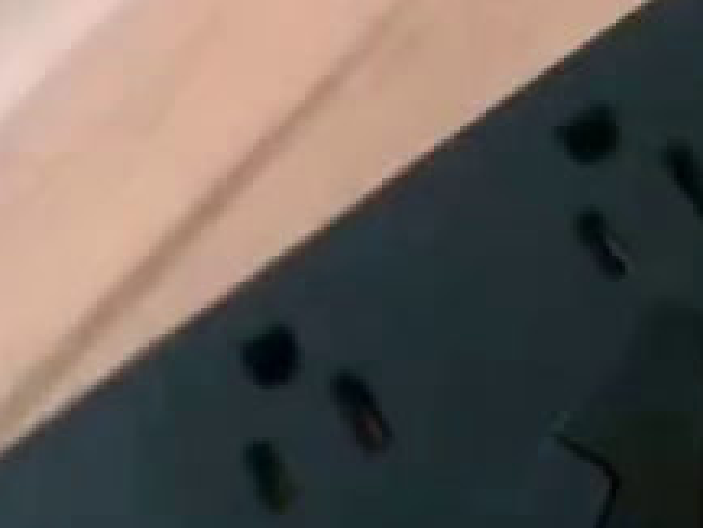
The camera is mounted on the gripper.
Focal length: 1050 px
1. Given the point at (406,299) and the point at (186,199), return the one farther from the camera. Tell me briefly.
The point at (186,199) is further.
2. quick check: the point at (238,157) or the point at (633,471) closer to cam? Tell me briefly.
The point at (633,471), by the look of it.
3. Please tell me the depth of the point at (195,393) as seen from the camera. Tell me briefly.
The depth is 5.8 in.
